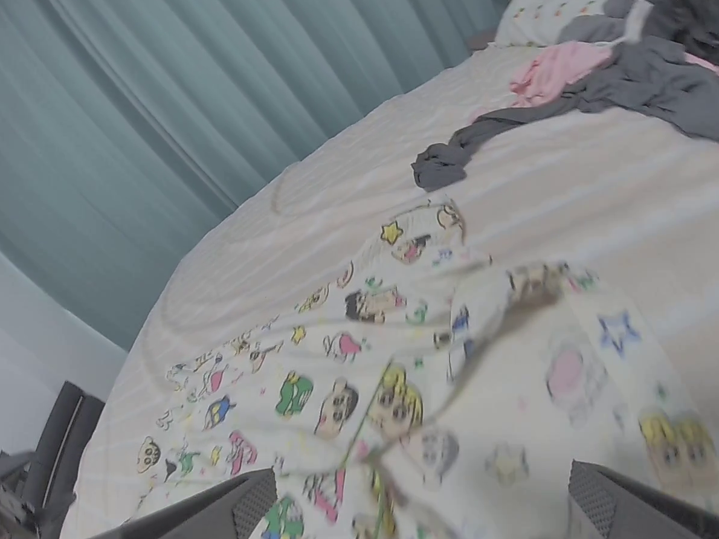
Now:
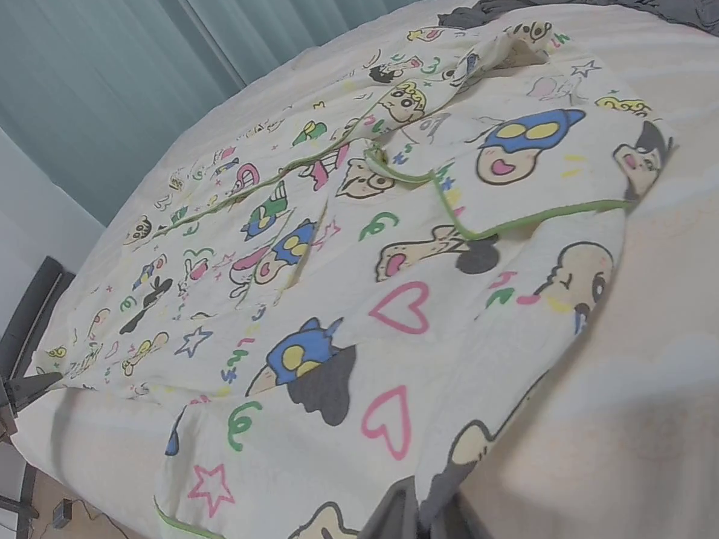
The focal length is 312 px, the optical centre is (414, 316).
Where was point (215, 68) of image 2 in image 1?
[201, 190]
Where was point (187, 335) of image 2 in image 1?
out of view
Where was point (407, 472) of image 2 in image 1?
out of view
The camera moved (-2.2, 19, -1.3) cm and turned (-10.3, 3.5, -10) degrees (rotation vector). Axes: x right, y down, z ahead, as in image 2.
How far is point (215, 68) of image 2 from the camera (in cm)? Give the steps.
Same point in image 1: (201, 190)
Lens distortion: too large to triangulate
Estimated depth ≈ 110.0 cm
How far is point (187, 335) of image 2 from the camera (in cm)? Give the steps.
Same point in image 1: out of view, so can't triangulate
Estimated depth ≈ 17.9 cm
